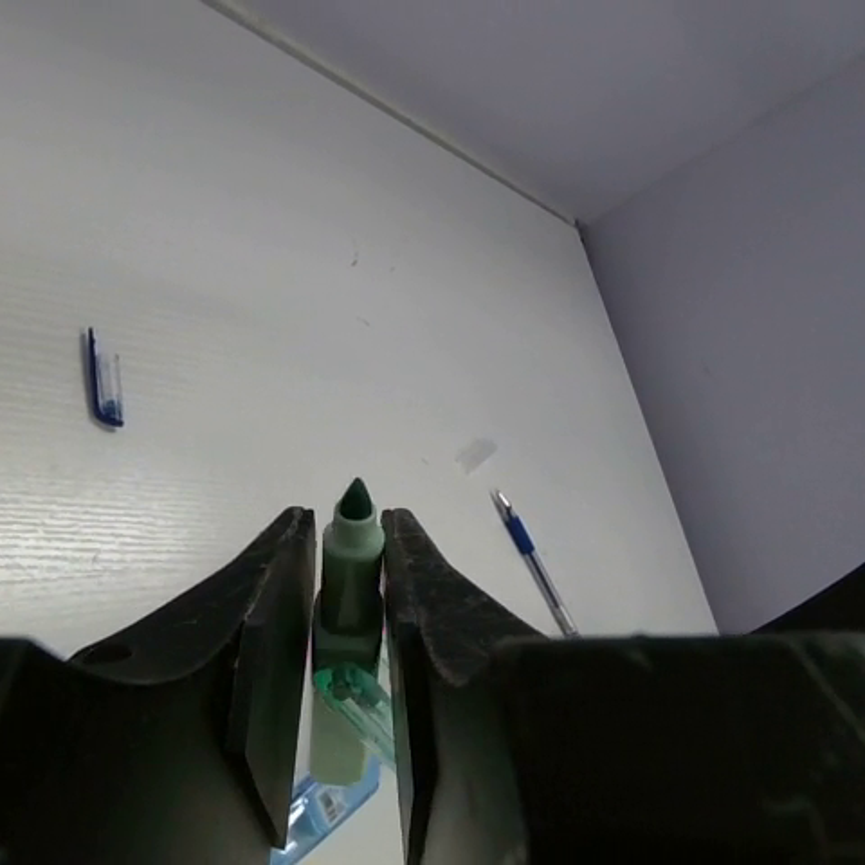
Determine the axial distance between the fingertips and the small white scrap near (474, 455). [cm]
24.8
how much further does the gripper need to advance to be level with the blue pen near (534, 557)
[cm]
18.6
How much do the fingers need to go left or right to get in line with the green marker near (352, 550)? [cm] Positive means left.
-0.2
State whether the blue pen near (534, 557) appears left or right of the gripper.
right
